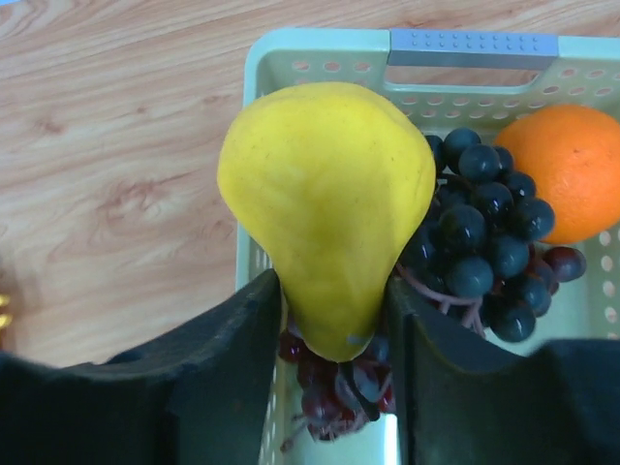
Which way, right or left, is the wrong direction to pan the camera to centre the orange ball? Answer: left
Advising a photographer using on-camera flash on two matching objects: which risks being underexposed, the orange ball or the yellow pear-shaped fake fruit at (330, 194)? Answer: the orange ball
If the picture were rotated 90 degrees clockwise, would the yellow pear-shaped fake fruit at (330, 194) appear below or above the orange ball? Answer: above
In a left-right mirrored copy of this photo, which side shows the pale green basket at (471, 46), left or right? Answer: left
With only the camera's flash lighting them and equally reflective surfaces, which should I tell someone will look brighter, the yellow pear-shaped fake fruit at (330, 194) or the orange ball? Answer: the yellow pear-shaped fake fruit
